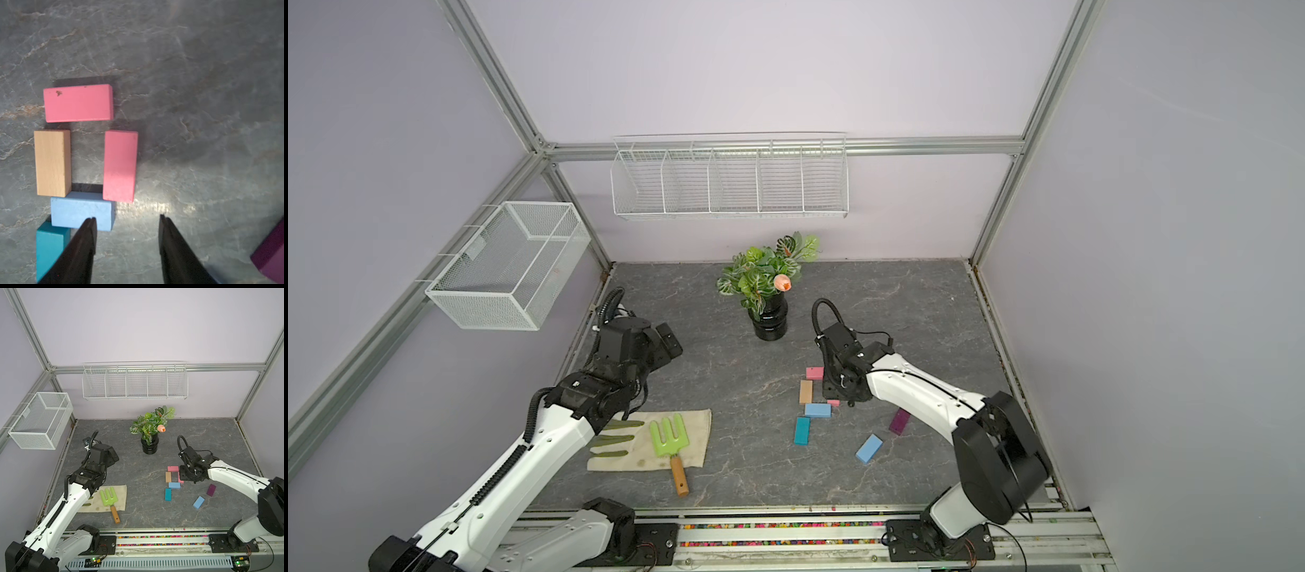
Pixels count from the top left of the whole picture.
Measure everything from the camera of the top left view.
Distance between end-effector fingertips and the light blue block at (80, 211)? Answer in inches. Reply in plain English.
The gap from the gripper tips to the light blue block at (80, 211) is around 2.9 inches.
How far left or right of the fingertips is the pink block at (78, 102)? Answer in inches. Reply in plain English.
To be in line with the pink block at (78, 102), the fingertips should slide 1.7 inches to the left.
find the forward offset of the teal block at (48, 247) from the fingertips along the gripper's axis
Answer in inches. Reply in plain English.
The along-axis distance from the fingertips to the teal block at (48, 247) works out to 1.4 inches.
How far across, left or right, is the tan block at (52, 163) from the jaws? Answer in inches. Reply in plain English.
Compared with the fingertips, the tan block at (52, 163) sits off to the side by 2.8 inches to the left.
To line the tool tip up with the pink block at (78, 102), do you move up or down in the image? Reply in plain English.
In the camera picture, the vertical way to aim at the pink block at (78, 102) is up.
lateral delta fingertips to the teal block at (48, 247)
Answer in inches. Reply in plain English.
For the fingers to line up with the teal block at (48, 247), the hand should shift 3.1 inches to the left.
